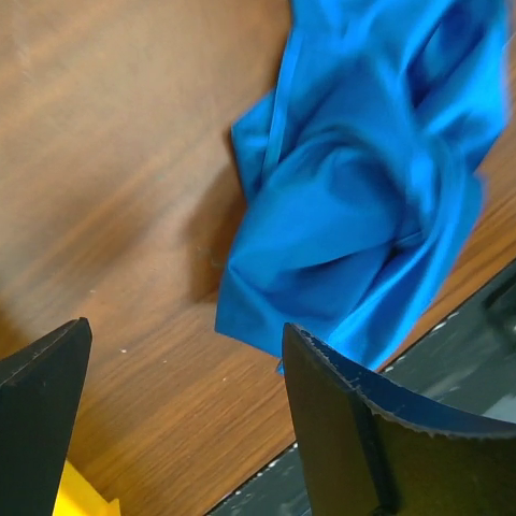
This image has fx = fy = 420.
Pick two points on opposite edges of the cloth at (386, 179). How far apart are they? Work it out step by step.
True span ~ 15.6 cm
Edge pixels: (239, 167), (482, 188)
Apparent span = sqrt((482 - 239)**2 + (188 - 167)**2) = 244 px
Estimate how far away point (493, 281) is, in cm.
35.8
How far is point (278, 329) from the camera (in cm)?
22.7
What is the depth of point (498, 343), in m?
0.372
